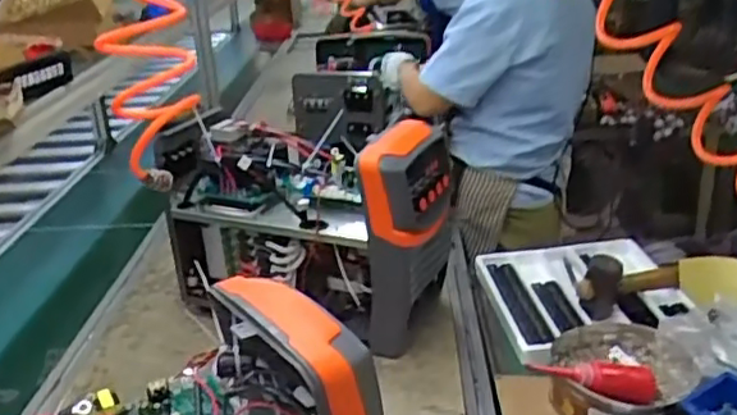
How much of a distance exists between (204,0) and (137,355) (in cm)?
183.2

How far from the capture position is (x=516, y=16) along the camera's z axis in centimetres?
158.9

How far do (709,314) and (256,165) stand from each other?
73.8 cm

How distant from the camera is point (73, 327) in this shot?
155.6cm

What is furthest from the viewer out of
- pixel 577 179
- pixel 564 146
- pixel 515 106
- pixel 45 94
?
pixel 577 179

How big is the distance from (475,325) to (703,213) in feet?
5.588

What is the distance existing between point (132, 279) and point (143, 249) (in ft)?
0.213

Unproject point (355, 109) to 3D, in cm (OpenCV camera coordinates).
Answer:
(-3.0, -21.6, 162.4)

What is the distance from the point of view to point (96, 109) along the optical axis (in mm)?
2308

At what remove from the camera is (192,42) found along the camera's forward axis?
7.856 ft

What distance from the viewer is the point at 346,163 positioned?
1303 millimetres

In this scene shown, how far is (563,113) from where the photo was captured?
5.446ft

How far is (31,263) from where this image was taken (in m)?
1.495

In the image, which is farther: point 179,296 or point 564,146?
point 564,146

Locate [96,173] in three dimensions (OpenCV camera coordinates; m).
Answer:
(-0.767, -0.096, 2.082)

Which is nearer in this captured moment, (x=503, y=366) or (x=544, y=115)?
(x=503, y=366)

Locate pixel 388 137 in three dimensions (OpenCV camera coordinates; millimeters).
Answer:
(31, -109, 1155)

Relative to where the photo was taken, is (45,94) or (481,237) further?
(481,237)

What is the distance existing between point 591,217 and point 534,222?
87.3cm

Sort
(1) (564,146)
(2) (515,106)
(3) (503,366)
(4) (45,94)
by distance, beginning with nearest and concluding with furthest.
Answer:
1. (3) (503,366)
2. (4) (45,94)
3. (2) (515,106)
4. (1) (564,146)

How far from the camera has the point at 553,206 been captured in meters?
1.754

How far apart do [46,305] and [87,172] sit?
603 mm

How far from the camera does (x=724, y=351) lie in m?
0.999
